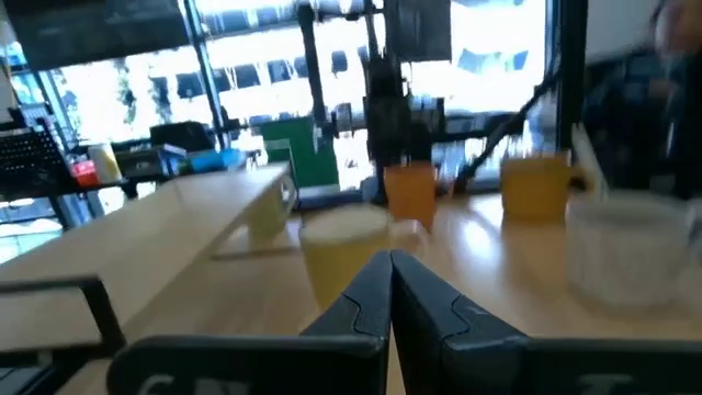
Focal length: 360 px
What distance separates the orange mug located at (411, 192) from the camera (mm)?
approximately 599 mm
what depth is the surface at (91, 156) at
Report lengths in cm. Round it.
approximately 210 cm
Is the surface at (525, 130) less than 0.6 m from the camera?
no
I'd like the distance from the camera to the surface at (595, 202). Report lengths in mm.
approximately 404 mm
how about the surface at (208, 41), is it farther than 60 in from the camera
yes
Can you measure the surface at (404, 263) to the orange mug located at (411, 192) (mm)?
approximately 514 mm
